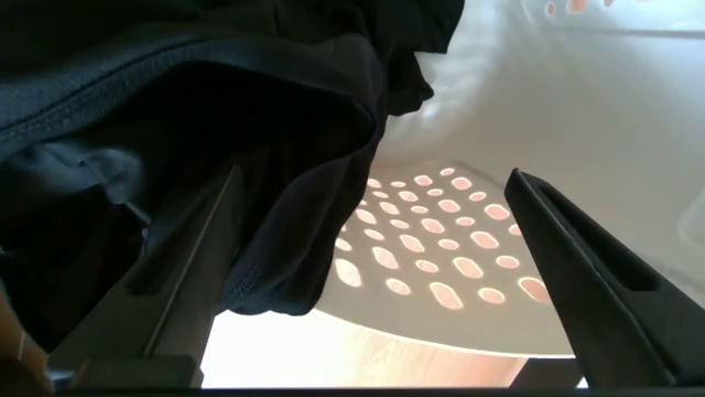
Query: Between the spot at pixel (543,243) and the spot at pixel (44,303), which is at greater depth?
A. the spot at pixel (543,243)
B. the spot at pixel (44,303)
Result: B
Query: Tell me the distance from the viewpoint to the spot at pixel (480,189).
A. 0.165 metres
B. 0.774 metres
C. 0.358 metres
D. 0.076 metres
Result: C
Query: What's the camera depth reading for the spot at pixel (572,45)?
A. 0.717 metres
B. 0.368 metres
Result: B
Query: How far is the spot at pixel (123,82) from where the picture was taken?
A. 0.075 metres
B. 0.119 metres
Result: B
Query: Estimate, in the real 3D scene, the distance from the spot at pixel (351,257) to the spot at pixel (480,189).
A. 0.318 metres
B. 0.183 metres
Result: B
